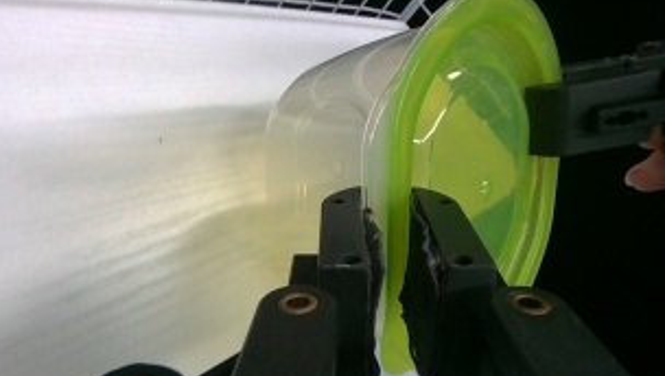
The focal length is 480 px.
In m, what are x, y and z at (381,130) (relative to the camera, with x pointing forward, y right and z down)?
(0.104, 0.011, -0.012)

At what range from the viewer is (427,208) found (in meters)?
0.095

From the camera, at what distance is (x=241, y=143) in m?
0.201

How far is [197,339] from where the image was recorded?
0.487ft

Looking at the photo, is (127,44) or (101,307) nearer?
(101,307)

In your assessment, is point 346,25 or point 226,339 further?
point 346,25

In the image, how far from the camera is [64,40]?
172 millimetres

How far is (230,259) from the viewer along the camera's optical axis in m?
0.170

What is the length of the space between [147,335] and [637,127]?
0.165 m

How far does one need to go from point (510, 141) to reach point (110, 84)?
0.142 metres

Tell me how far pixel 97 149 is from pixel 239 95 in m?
0.072

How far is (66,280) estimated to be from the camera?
0.438 feet

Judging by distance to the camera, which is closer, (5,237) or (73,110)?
(5,237)

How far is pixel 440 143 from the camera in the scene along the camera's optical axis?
154 mm

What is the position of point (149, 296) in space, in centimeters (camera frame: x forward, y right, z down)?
(14.6, -5.6, 3.4)

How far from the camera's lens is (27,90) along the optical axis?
154 millimetres

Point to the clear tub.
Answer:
[327, 116]

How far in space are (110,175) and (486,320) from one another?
0.430 feet
